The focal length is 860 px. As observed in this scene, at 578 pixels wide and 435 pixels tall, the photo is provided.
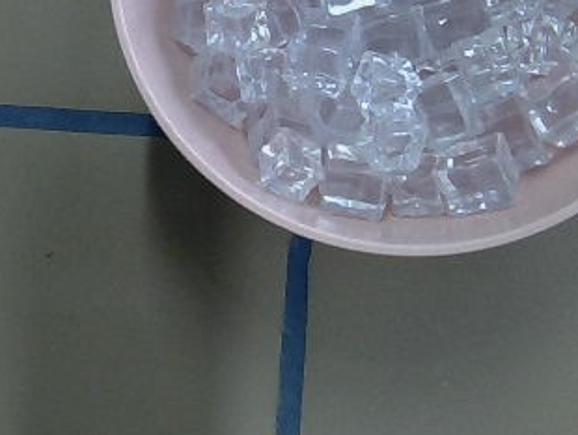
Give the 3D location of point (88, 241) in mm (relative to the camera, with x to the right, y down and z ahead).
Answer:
(-89, 11, 380)

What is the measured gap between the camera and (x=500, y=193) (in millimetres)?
320

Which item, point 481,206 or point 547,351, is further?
point 547,351

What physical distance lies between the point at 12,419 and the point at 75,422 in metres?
0.028

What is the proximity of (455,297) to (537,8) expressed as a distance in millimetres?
127

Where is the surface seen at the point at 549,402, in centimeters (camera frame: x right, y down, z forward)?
(10.9, 7.7, 37.8)

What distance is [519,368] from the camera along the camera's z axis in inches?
14.89

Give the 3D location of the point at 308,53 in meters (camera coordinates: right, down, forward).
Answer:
(0.007, -0.061, 0.321)

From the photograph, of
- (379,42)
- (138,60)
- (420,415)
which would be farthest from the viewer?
(420,415)

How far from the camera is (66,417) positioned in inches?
14.85

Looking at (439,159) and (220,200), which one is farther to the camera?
(220,200)

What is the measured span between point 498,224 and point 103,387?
0.610 ft

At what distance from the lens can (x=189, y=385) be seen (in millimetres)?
378

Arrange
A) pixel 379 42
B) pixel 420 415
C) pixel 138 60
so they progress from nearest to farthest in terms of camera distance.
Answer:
1. pixel 138 60
2. pixel 379 42
3. pixel 420 415

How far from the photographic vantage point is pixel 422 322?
37.9 centimetres

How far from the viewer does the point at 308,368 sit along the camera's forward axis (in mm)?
378

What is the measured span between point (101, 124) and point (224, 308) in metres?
0.099

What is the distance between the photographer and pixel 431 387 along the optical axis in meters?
0.378

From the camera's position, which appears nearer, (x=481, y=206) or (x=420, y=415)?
(x=481, y=206)

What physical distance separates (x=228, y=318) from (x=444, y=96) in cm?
13.5

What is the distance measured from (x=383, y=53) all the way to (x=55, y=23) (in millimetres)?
158

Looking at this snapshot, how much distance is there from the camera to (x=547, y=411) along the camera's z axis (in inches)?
14.87

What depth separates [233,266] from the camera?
379 mm
